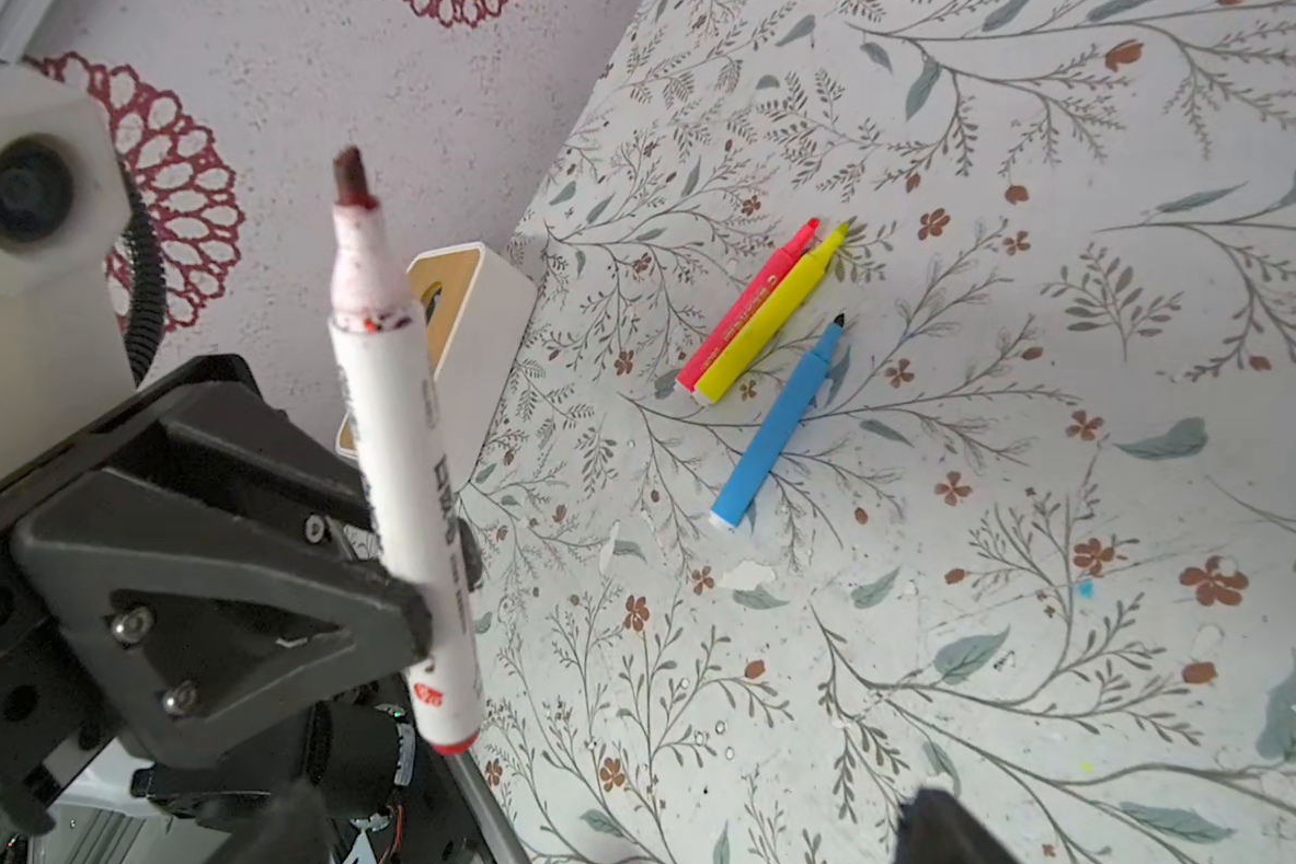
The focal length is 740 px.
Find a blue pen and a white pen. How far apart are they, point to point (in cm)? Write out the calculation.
Blue pen: pixel (776, 428), depth ~ 38.1 cm
White pen: pixel (405, 477), depth ~ 13.1 cm
Gap across the image ~ 12.1 cm
Depth gap = 38.1 - 13.1 = 25.0 cm
Straight-line distance = sqrt(gap across the image**2 + depth gap**2) = sqrt(12.1**2 + 25.0**2) = 27.8 cm
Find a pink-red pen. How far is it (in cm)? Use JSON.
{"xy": [748, 302], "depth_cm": 42.5}
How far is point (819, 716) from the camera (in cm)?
32.0
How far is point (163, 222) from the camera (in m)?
0.59
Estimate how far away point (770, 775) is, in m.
0.33
